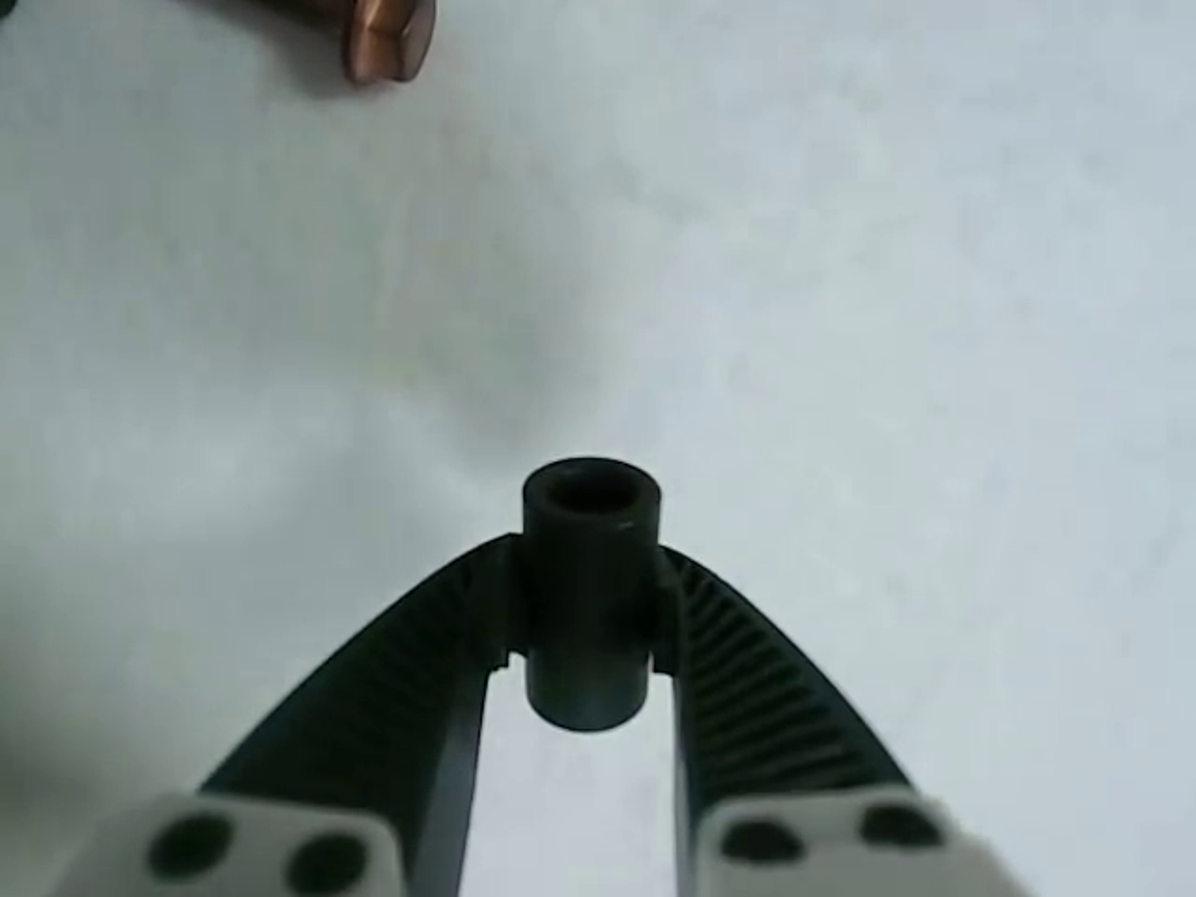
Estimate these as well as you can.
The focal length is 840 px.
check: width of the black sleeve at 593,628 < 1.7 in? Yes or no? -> yes
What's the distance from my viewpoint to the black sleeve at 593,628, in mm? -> 119 mm
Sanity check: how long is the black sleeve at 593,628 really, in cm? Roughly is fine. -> 4 cm
